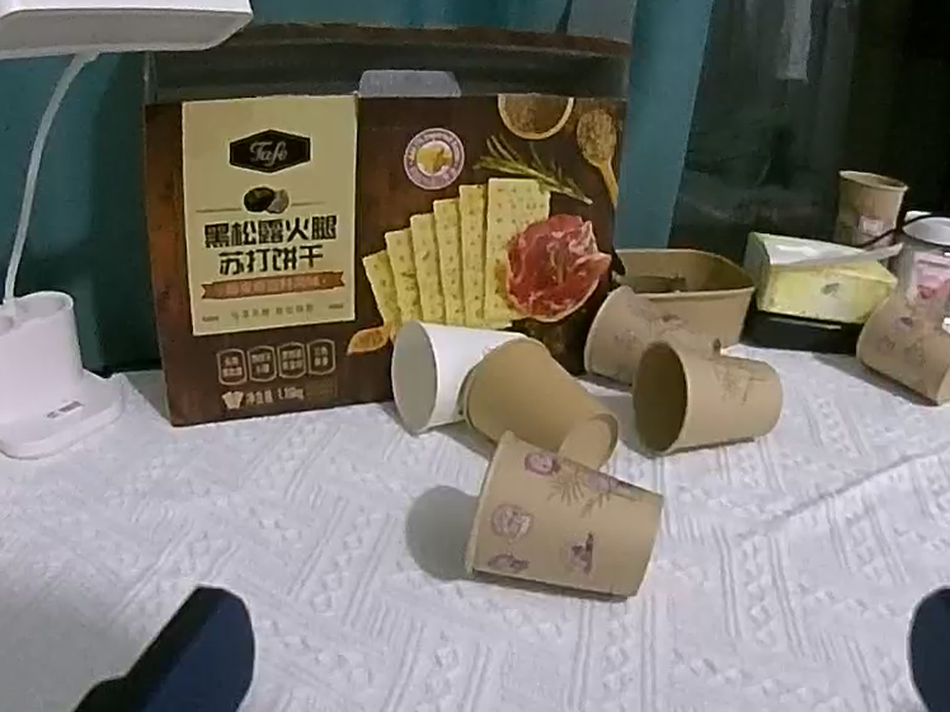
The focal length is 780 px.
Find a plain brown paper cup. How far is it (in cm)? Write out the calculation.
Location: (696, 399)
Endpoints: (635, 396), (781, 396)
Span in the image = 781 - 635 = 146 px
Physical span ~ 9.9 cm
Depth = focal length * physical span / span in the image = 780 * 9.9 / 146 = 52.9 cm
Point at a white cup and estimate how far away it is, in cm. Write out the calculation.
Location: (434, 358)
Endpoints: (447, 423), (458, 327)
Span in the image = sqrt((458 - 447)**2 + (423 - 327)**2) = 97 px
Physical span ~ 6.1 cm
Depth = focal length * physical span / span in the image = 780 * 6.1 / 97 = 49.1 cm
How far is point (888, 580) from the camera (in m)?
0.404
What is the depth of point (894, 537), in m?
0.443
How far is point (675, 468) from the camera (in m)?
0.497
